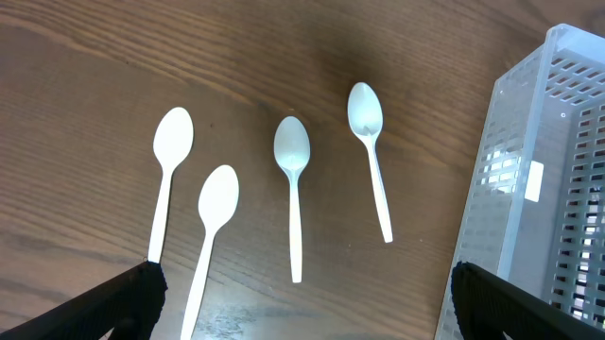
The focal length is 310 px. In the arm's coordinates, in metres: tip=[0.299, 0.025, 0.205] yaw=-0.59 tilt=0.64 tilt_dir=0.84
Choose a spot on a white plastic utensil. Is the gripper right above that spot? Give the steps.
White plastic utensil: at (290, 144)
Spot straight below the gripper: (278, 242)
Error right in the picture ≈ 0.009 m
Error up in the picture ≈ 0.098 m
Picture right, in the arm's axes = (cos(yaw), sin(yaw)) = (cos(-0.59), sin(-0.59)) = (0.831, -0.556)
Picture up, in the arm's axes = (-sin(yaw), cos(yaw)) = (0.556, 0.831)
Move = error right × picture right + error up × picture up = 0.009 × (0.831, -0.556) + 0.098 × (0.556, 0.831) = (0.062, 0.076) m
New position = tip + move = (0.299, 0.025) + (0.062, 0.076) = (0.361, 0.101) m
Length of the move = √(0.062² + 0.076²) = 0.098 m
Lined up (within 0.02 m)? 0.098 ≥ 0.02, so no
